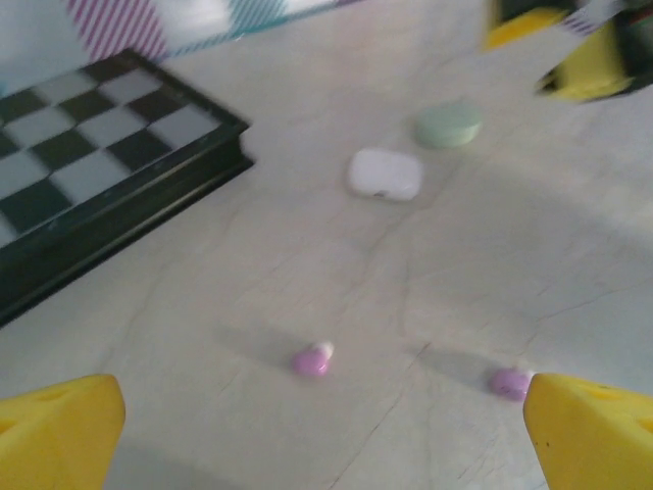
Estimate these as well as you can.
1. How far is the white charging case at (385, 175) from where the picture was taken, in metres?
The camera is 0.320 metres from the white charging case at (385, 175).
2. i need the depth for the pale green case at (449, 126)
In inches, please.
Around 14.1 inches.
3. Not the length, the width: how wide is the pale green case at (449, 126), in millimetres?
Approximately 42 millimetres.
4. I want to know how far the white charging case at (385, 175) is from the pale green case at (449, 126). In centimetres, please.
It comes to 9.1 centimetres.
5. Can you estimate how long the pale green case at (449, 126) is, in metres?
My estimate is 0.061 metres.
